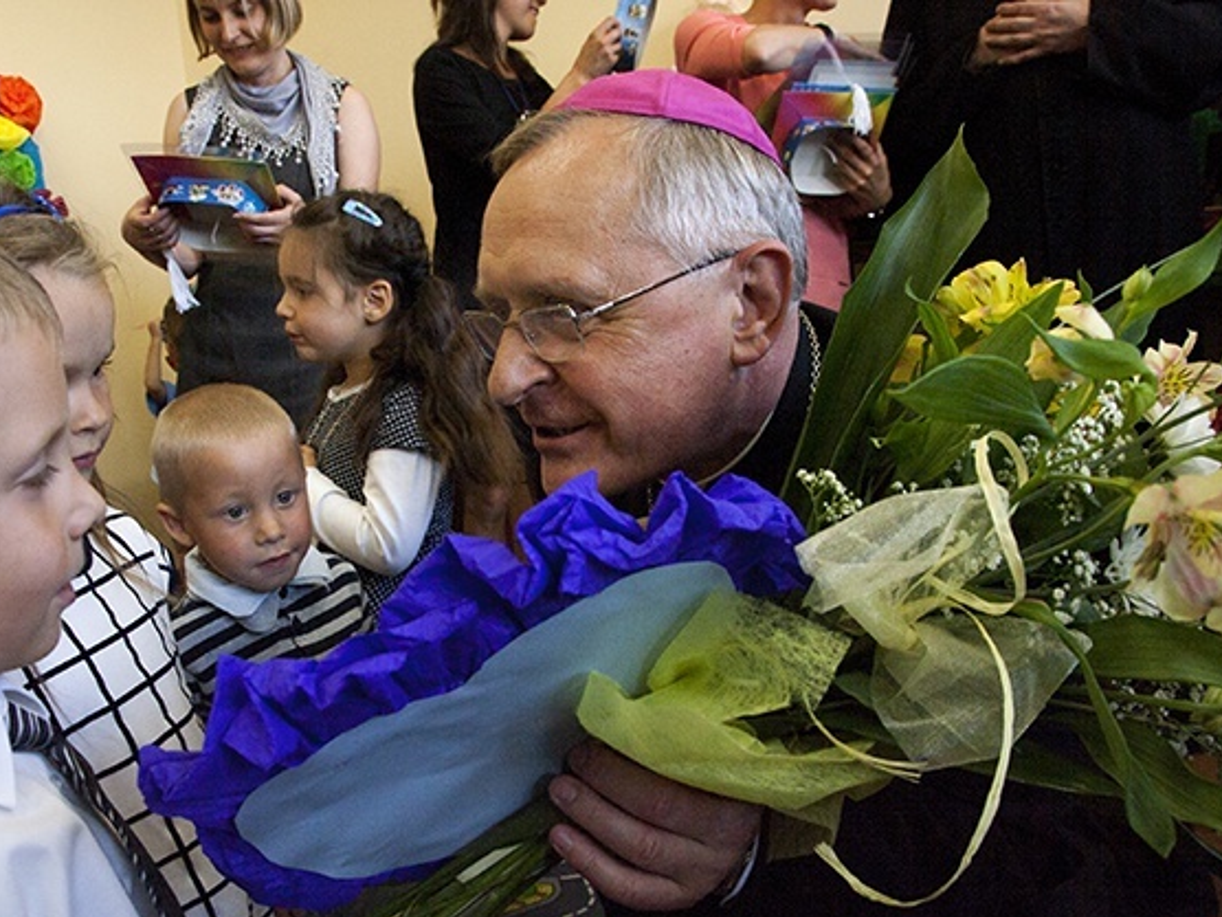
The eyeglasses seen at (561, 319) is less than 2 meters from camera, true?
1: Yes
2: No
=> 1: Yes
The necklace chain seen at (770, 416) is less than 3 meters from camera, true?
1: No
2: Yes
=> 2: Yes
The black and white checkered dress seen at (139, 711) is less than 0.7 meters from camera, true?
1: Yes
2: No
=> 2: No
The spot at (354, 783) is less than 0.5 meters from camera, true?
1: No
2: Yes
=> 1: No
